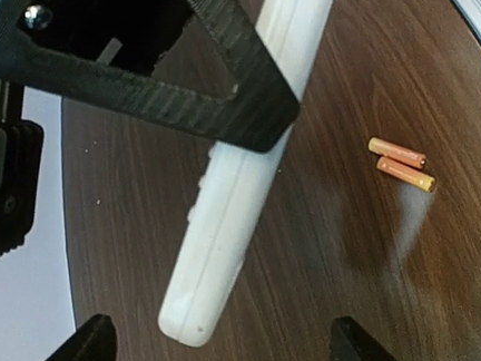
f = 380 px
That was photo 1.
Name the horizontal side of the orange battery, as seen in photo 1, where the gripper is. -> Left.
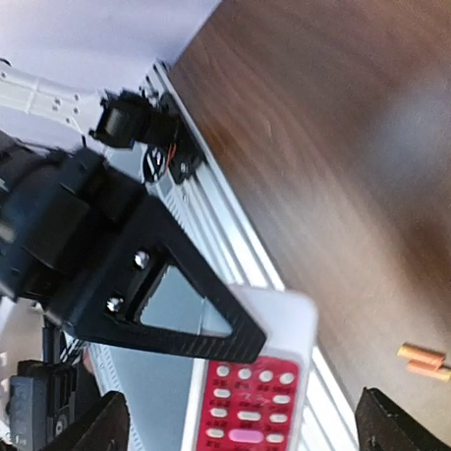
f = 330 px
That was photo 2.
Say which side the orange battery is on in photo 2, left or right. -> Right.
